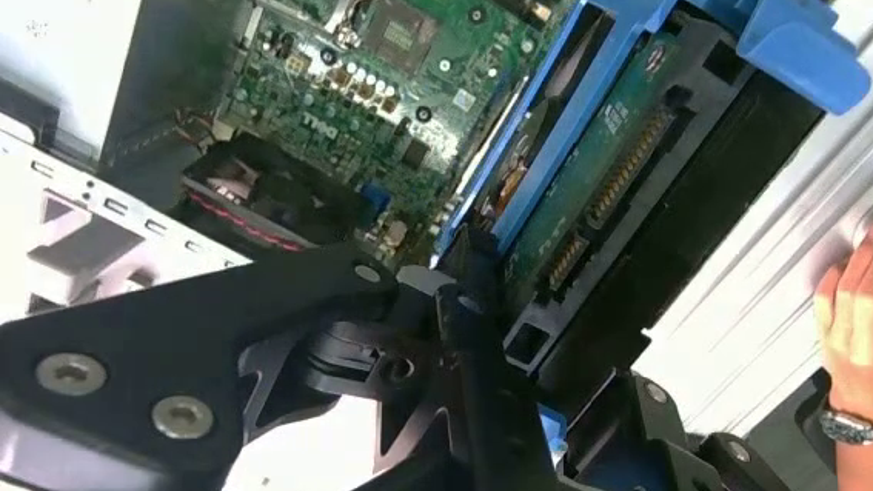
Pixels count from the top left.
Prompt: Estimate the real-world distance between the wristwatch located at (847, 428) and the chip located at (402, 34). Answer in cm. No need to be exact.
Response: 50 cm

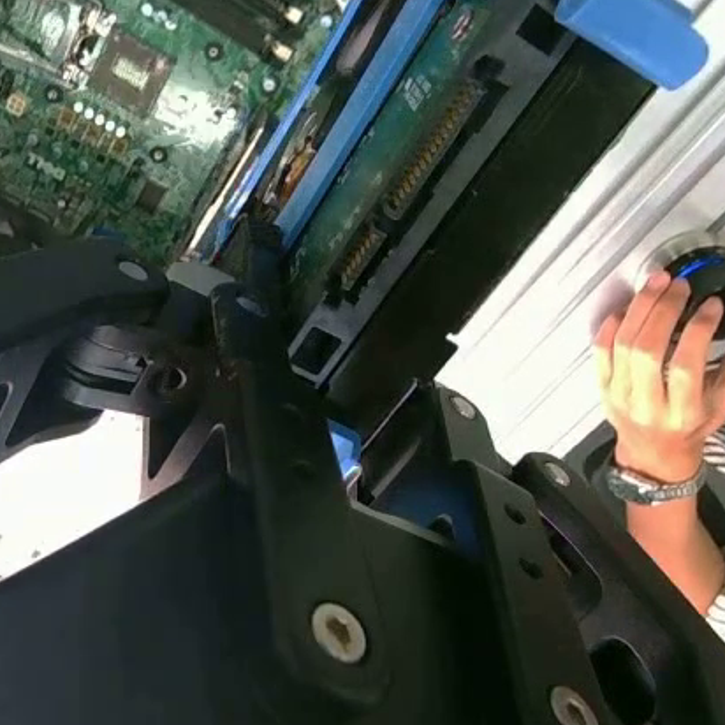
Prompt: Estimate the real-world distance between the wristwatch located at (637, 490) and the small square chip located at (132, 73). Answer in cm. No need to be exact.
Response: 51 cm

